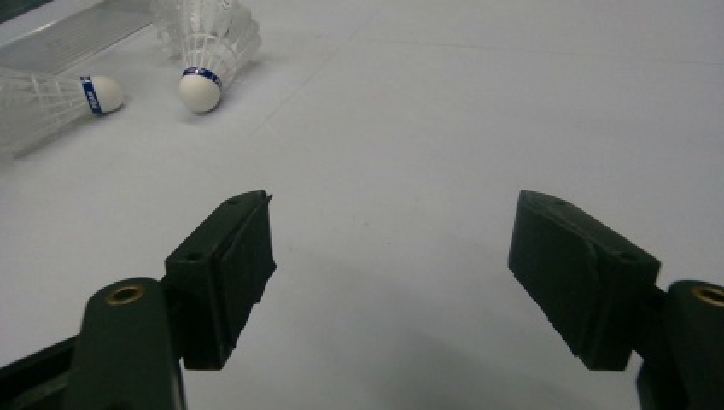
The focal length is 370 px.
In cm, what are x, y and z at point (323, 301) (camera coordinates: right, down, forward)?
(-1.5, 3.7, 14.3)

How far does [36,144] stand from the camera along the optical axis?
0.25 m

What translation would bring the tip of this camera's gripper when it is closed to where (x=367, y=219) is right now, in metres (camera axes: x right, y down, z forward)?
(-0.006, 0.000, 0.056)

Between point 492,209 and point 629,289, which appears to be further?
point 492,209

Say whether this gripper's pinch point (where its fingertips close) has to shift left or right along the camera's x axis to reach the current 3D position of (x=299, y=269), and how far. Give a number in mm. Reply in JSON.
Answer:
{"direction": "left", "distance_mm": 35}

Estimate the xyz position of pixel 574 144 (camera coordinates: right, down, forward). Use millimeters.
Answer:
(106, -30, 184)

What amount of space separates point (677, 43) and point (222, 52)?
0.30 metres

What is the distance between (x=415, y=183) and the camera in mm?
180

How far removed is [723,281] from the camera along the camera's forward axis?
0.419 ft

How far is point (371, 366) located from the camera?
12.5cm

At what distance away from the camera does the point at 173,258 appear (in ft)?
0.22

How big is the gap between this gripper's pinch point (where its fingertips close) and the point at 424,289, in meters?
0.04

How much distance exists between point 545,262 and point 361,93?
18.5 centimetres

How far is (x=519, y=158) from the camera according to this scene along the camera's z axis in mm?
182

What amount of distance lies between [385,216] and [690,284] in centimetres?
11.5

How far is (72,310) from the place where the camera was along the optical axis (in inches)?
6.17

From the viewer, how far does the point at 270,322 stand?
141 millimetres

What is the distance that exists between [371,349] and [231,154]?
143mm

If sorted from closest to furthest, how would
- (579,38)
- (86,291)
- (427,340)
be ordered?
(427,340) → (86,291) → (579,38)

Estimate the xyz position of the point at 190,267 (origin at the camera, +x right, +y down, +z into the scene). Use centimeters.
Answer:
(-3.0, 1.1, 6.6)

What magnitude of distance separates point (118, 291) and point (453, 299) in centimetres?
10.7

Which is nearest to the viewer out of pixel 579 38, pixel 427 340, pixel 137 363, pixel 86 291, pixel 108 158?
pixel 137 363

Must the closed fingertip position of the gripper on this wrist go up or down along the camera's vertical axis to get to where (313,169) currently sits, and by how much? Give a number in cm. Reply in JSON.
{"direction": "up", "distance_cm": 2.5}

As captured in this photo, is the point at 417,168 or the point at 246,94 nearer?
the point at 417,168

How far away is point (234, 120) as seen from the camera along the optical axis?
0.790 feet

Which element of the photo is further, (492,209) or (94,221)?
(94,221)

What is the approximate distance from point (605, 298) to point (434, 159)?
0.13 metres
